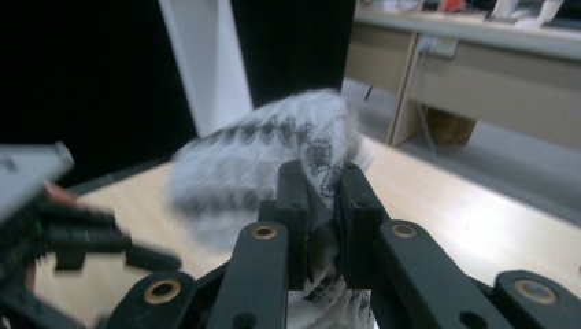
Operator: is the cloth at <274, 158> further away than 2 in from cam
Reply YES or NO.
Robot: YES
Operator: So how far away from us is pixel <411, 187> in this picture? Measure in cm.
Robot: 47.1
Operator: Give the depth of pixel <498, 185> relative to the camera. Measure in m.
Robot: 1.574
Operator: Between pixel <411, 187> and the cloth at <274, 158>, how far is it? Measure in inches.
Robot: 16.4
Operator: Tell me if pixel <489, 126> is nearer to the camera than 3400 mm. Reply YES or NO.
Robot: YES
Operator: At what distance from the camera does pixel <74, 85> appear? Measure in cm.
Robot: 102.5
